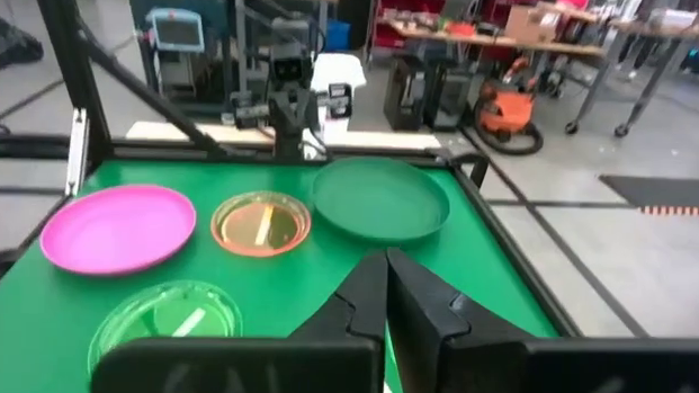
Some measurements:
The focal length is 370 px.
Q1. Of the spot at pixel 584,240 and the spot at pixel 123,44, which one is farther from the camera? Answer in a sentence.
A1. Between the spot at pixel 123,44 and the spot at pixel 584,240, the more distant from the lens is the spot at pixel 123,44.

Q2. If you measured straight from the spot at pixel 316,257 to the spot at pixel 527,121 with a ruler, what would you get? I need it in meters. Round it. Answer in a sentence.
A2. Measured in 3D, the distance from the spot at pixel 316,257 to the spot at pixel 527,121 is 2.9m.

Q3. Which of the two, the spot at pixel 207,73 or the spot at pixel 527,121, is further from the camera? Answer in a sentence.
A3. From the camera's viewpoint, the farther of the spot at pixel 207,73 and the spot at pixel 527,121 is the spot at pixel 527,121.

Q4. Is the spot at pixel 144,54 nearer the camera than the spot at pixel 554,85, or is it the reverse? Answer in a sentence.
A4. In the comparison between the spot at pixel 144,54 and the spot at pixel 554,85, the closer to the camera is the spot at pixel 144,54.

Q5. how far away is the spot at pixel 316,257 from the camera in this shot
I need it in meters. Round it. Answer in a sentence.
A5. The depth of the spot at pixel 316,257 is 0.5m.

Q6. What distance is there between the spot at pixel 123,44 and the spot at pixel 207,73? I need it in meters. Round it. Answer in a sentence.
A6. A string stretched from the spot at pixel 123,44 to the spot at pixel 207,73 would measure 1.4m.

Q7. Find the distance between the spot at pixel 554,85 and the spot at pixel 144,54. I need it in meters. Round it. Answer in a sentence.
A7. The actual distance between the spot at pixel 554,85 and the spot at pixel 144,54 is close to 4.0m.

